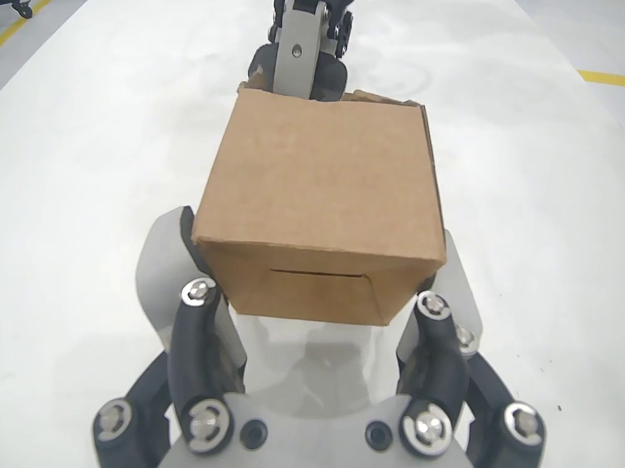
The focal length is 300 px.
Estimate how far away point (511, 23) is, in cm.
37.6
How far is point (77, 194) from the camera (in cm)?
19.1
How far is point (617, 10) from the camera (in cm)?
187.2
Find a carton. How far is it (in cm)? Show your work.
Pixel: (325, 176)
Edges: (202, 197), (441, 221)
Size in pixels = sqrt((441 - 202)^2 + (221 - 197)^2) = 240 px
Physical size: about 7.7 cm
Depth = focal length * physical size / size in pixels = 300 * 7.7 / 240 = 9.6 cm
